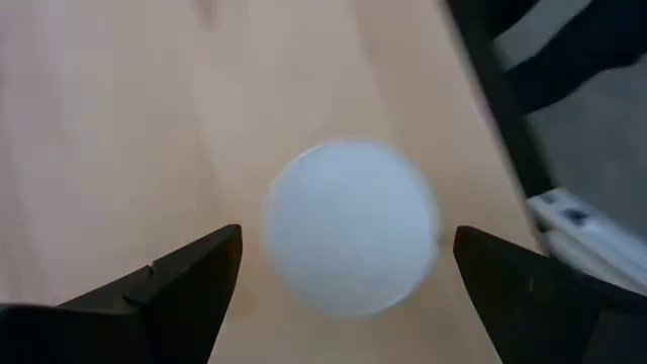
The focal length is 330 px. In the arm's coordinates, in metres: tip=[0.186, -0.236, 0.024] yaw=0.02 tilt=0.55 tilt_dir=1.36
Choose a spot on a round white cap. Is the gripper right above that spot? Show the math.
Round white cap: pixel (352, 228)
Going straight down, the gripper lands at: (355, 241)
Gap right in the picture ≈ -0.006 m
Gap up in the picture ≈ 0.003 m
Picture right, in the arm's axes = (cos(yaw), sin(yaw)) = (cos(0.02), sin(0.02)) = (1.000, 0.020)
Picture up, in the arm's axes = (-sin(yaw), cos(yaw)) = (-0.020, 1.000)
Move = gap right * picture right + gap up * picture up = -0.006 * (1.000, 0.020) + 0.003 * (-0.020, 1.000) = (-0.006, 0.003) m
Target = tip + move = (0.186, -0.236) + (-0.006, 0.003) = (0.180, -0.233) m
Distance to move = sqrt((-0.006)^2 + 0.003^2) = 0.007 m
Lined up (within 0.02 m)? 0.007 < 0.02, so yes
